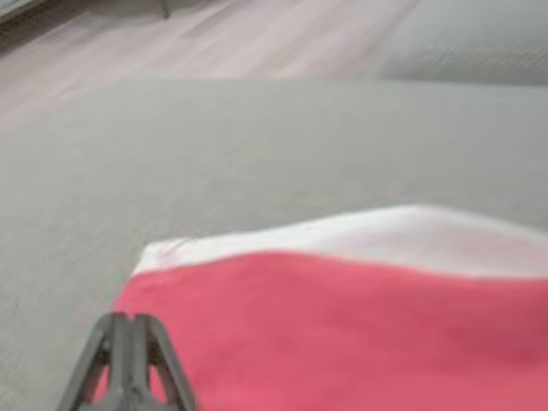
I need to know: is point <367, 253> over 16 inches from the camera? (yes/no) -> no
Less than 50 inches from the camera: is that where point <97, 70> is? (yes/no) -> no
At what distance from the camera does point <408, 147> appear? -> 13.4 inches
I want the depth gap: how far behind point <319, 247> is point <280, 202>? -> 5.0 inches
For this image, determine the depth of point <58, 198>. -> 13.9 inches
